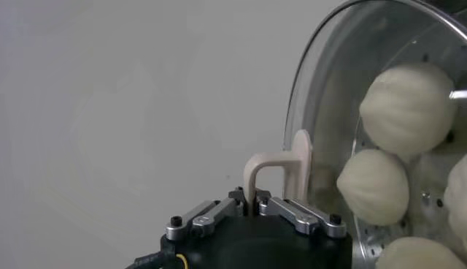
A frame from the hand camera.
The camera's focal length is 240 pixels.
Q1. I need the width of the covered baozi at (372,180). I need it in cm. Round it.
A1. 6 cm

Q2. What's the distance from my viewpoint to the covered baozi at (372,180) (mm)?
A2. 229 mm

